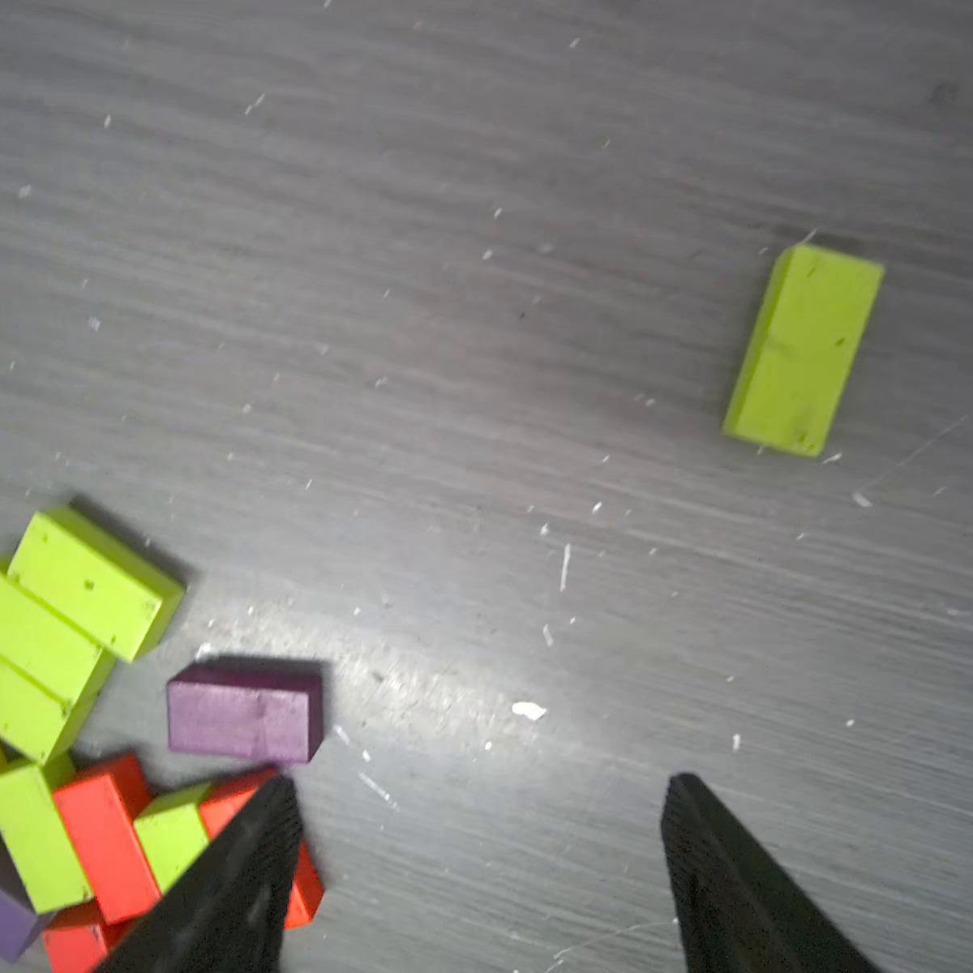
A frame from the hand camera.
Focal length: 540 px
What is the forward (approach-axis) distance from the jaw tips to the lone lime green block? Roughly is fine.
114 mm
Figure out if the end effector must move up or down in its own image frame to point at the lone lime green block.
Up
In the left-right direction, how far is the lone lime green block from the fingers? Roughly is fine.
Right 98 mm
